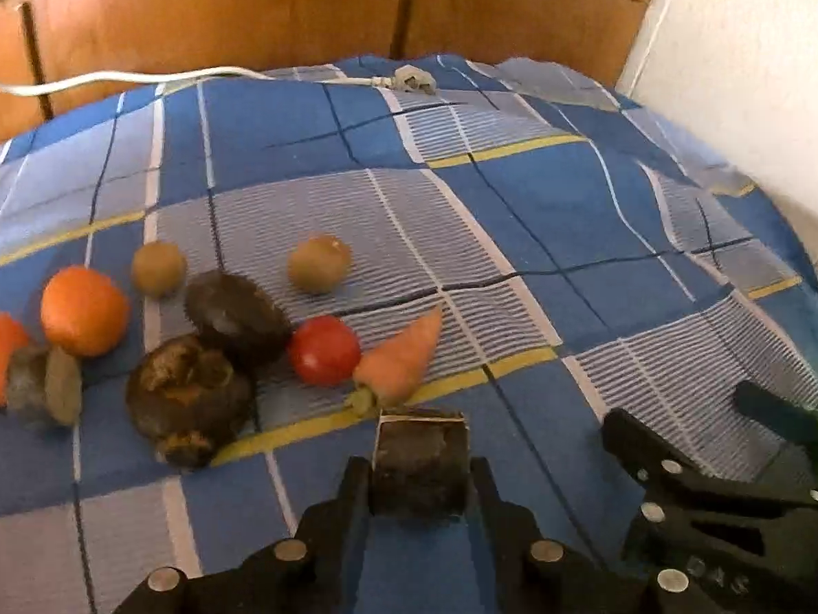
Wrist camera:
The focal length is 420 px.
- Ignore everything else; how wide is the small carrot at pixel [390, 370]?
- 0.021 m
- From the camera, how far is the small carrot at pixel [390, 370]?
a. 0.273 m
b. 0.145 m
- b
